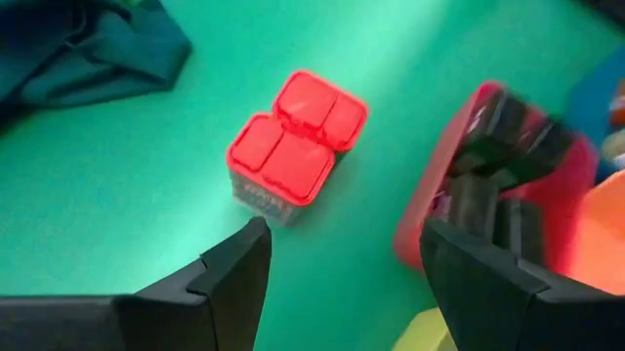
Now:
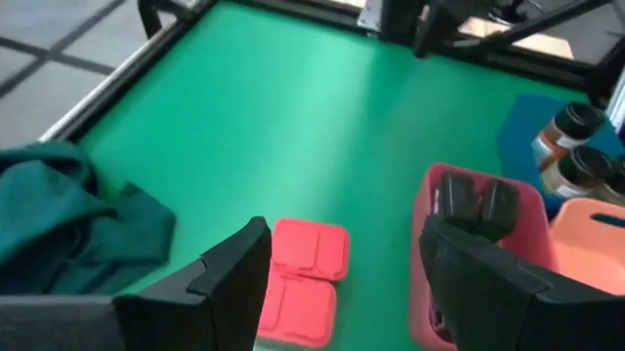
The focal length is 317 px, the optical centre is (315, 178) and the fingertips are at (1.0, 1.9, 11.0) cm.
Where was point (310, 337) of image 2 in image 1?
[292, 192]
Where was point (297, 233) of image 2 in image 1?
[312, 88]
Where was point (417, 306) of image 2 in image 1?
[413, 214]
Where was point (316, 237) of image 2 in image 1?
[332, 101]
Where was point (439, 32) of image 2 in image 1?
out of view
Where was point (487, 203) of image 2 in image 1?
[531, 140]
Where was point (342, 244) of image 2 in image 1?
[358, 118]
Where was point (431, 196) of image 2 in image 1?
[471, 114]
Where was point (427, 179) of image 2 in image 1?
[475, 95]
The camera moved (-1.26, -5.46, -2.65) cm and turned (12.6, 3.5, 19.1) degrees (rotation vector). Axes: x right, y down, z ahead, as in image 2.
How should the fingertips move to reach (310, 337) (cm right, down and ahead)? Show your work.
Same point in image 1: (292, 192)
Lens distortion: small
Without the rotation = (292, 192) rotated by (-12.6, -3.5, -19.1) degrees = (289, 273)
Shift in y = 273 - 337 = -64 px
Pixels from centre = 273 - 178 = 95 px
Depth = (focal length · move down - pixels from centre · move ahead) / shift = (317 · (-5.46) - 95 · (-2.65)) / (-64) = (-1730.82 - (-251.75)) / (-64) = -1479.07 / (-64) = 23.1 cm
Right of the camera = (x - centre x) · depth / focal length = (310 - 315) · 23.1 / 317 = -0.4 cm
Down from the camera = (y - centre y) · depth / focal length = (337 - 178) · 23.1 / 317 = 11.6 cm
Offset = (right, down, depth) - fingertips = (-0.4, 11.6, 23.1) - (1.0, 1.9, 11.0) = (-1.4, 9.7, 12.1) cm
Is that point where the fingertips would close? no
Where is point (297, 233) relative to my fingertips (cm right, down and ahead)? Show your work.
Same point in image 1: (312, 88)
Lens distortion: small
Without the rotation = (312, 88) rotated by (-12.6, -3.5, -19.1) degrees = (276, 167)
Shift in y = 167 - 233 = -66 px
Pixels from centre = 167 - 178 = -11 px
Depth = (focal length · move down - pixels from centre · move ahead) / shift = (317 · (-5.46) - (-11) · (-2.65)) / (-66) = (-1730.82 - 29.15) / (-66) = -1759.97 / (-66) = 26.7 cm
Right of the camera = (x - centre x) · depth / focal length = (297 - 315) · 26.7 / 317 = -1.5 cm
Down from the camera = (y - centre y) · depth / focal length = (233 - 178) · 26.7 / 317 = 4.6 cm
Offset = (right, down, depth) - fingertips = (-1.5, 4.6, 26.7) - (1.0, 1.9, 11.0) = (-2.5, 2.7, 15.7) cm
Is that point where the fingertips would close? no
